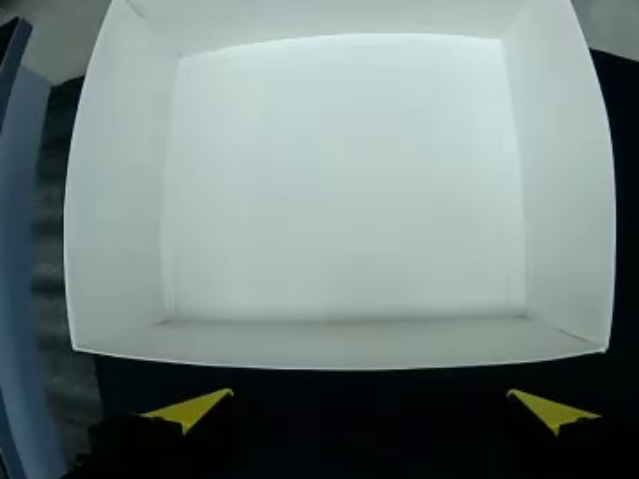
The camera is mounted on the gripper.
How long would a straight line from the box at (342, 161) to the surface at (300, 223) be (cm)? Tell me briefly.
approx 7.1 centimeters

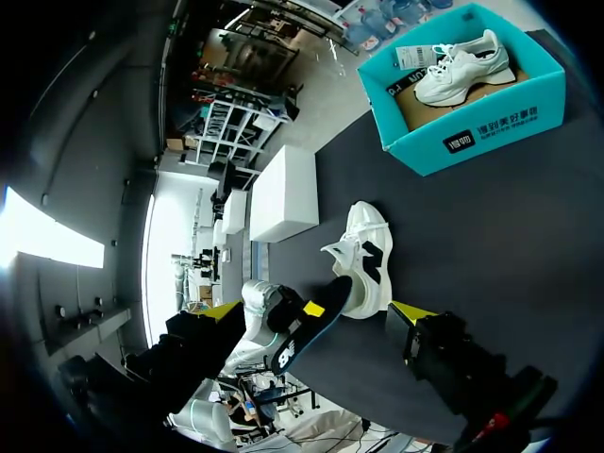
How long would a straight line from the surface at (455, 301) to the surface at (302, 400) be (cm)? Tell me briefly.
approx 265.6 centimeters

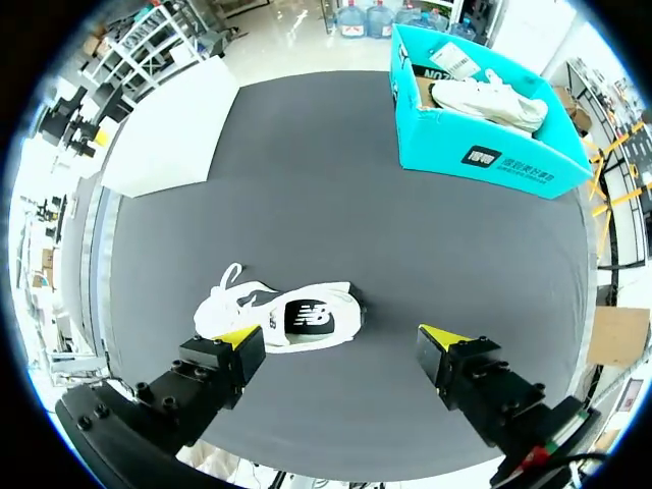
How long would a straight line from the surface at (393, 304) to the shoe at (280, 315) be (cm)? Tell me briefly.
approx 17.5 centimeters

